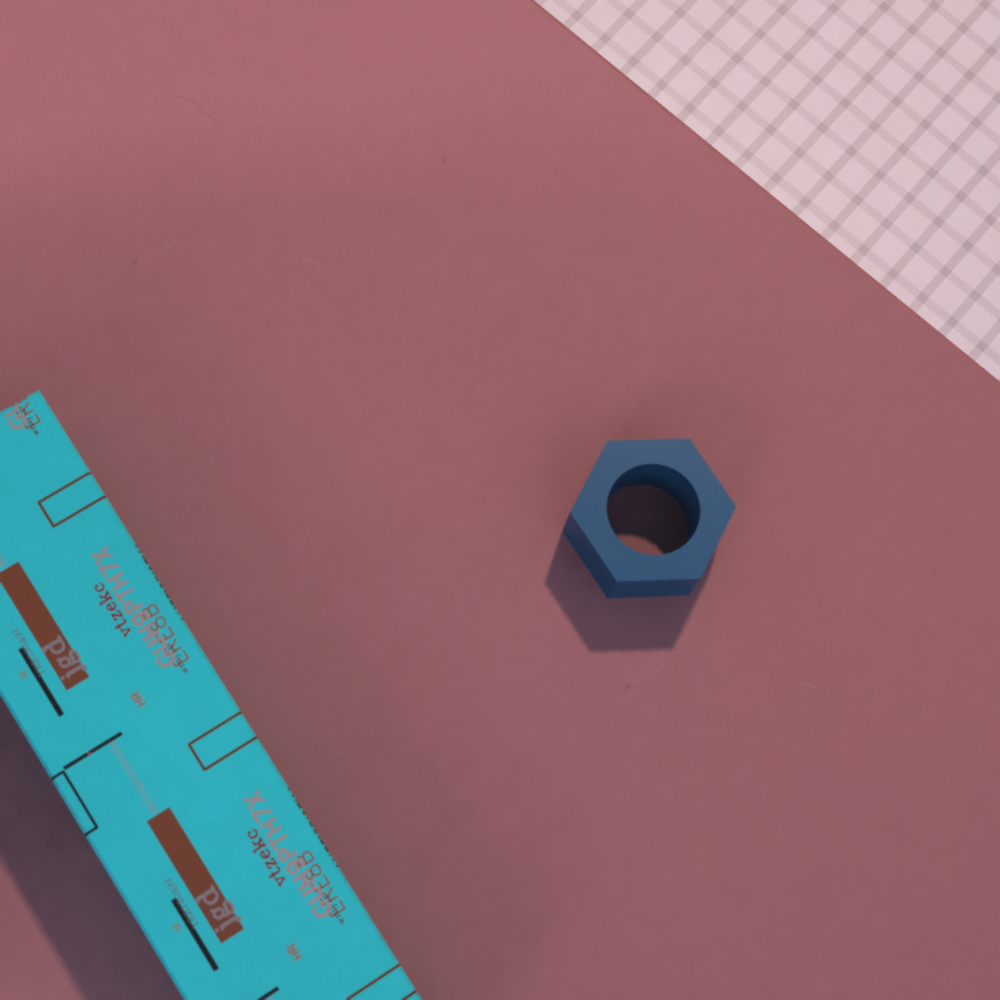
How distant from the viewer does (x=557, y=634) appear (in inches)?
21.85

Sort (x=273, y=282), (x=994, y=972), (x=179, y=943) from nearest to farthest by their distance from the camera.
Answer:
(x=179, y=943) < (x=994, y=972) < (x=273, y=282)

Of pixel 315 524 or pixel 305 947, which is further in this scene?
pixel 315 524

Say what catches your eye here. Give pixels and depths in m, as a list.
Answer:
- nut (666, 474): 0.555 m

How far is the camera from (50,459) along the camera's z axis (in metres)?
0.522

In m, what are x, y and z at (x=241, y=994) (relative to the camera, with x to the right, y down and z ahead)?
(-0.061, 0.118, 0.491)

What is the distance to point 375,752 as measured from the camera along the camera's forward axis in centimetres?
54.3

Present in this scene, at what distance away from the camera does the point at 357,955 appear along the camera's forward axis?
496 millimetres

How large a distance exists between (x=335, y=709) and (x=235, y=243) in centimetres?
13.5

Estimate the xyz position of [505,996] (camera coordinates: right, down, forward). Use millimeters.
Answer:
(1, 127, 529)

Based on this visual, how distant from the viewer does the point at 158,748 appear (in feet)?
1.657

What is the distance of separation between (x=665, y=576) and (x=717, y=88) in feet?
3.854

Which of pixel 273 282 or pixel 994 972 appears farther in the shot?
pixel 273 282

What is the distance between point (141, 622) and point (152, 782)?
0.040m

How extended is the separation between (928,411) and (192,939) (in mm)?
249

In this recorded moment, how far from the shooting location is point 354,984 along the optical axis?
1.620ft

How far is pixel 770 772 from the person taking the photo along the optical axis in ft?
1.803

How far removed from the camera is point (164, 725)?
1.663 feet
